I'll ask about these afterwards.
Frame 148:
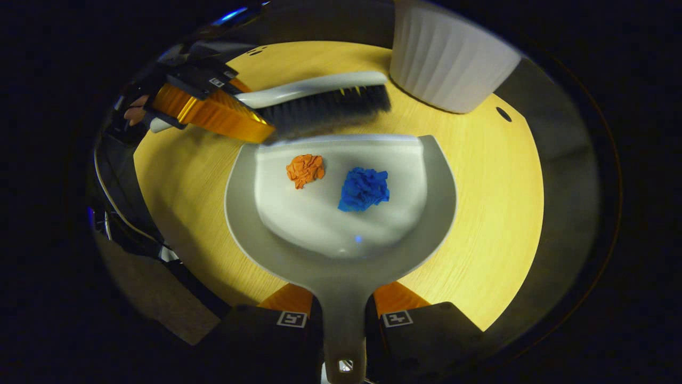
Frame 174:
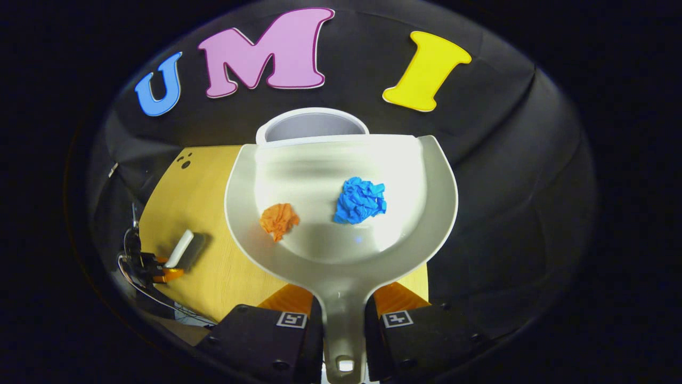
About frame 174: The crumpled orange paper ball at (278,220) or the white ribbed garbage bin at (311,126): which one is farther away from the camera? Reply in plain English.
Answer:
Of the crumpled orange paper ball at (278,220) and the white ribbed garbage bin at (311,126), the one sitting further away is the white ribbed garbage bin.
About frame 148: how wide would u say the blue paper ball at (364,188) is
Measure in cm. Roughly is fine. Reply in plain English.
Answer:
Edge to edge, the blue paper ball at (364,188) spans 5 centimeters.
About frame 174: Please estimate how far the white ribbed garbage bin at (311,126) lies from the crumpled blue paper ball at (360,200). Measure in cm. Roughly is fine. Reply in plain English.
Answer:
A straight line from the white ribbed garbage bin at (311,126) to the crumpled blue paper ball at (360,200) would be 31 centimeters long.
